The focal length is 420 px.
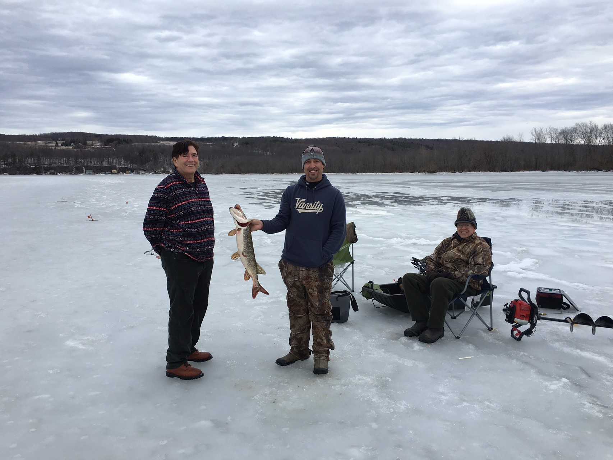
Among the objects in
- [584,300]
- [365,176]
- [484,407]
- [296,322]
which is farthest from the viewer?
[365,176]

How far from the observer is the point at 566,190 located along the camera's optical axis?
25172 millimetres

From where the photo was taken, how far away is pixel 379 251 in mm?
8016

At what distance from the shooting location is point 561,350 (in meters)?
3.99

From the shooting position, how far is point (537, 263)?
6.96 m

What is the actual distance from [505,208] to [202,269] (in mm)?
14658

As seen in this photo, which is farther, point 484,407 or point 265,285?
point 265,285

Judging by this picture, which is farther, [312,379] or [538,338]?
[538,338]

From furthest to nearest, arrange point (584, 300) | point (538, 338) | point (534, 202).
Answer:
point (534, 202) → point (584, 300) → point (538, 338)

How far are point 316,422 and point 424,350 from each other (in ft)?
5.09

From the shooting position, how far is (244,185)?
34250 millimetres

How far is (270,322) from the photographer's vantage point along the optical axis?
4.61 metres

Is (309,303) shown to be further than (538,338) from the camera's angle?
No

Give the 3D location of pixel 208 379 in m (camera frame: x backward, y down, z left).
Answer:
(-3.44, 1.24, 0.81)

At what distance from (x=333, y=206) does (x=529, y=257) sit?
18.2 ft

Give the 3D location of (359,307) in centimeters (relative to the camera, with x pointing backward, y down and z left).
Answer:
(-521, 97, -67)

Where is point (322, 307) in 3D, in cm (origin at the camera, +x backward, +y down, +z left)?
(-348, 65, -13)

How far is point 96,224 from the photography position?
11.6 metres

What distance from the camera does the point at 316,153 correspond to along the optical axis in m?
3.40

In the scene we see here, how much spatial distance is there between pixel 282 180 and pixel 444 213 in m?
30.0

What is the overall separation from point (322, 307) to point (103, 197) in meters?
21.1

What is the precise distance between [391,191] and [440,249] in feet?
73.5

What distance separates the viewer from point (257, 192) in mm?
25531
